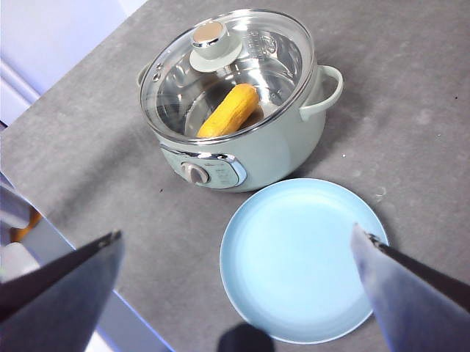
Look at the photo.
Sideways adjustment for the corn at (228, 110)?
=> Left: 17 millimeters
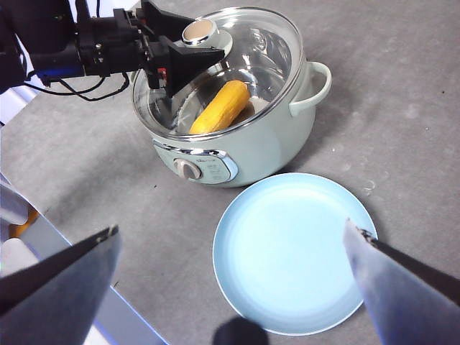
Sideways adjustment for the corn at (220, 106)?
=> Left: 21 millimeters
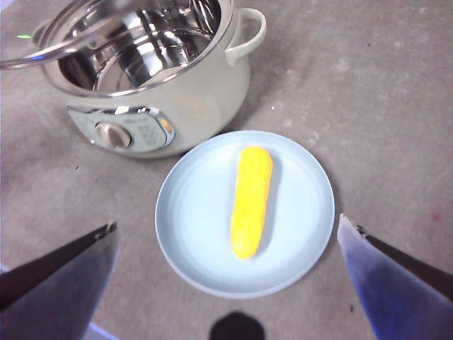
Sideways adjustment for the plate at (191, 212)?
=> Left: 48 millimeters
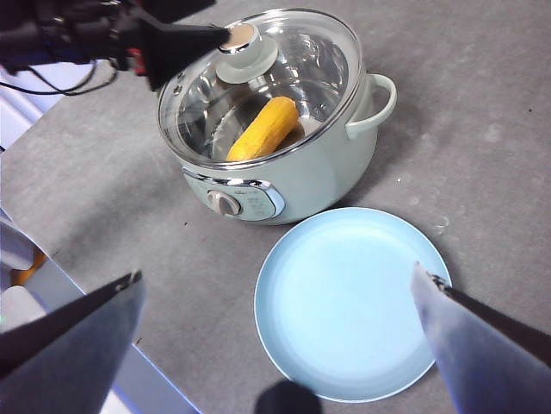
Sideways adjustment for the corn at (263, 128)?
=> Left: 22 millimeters
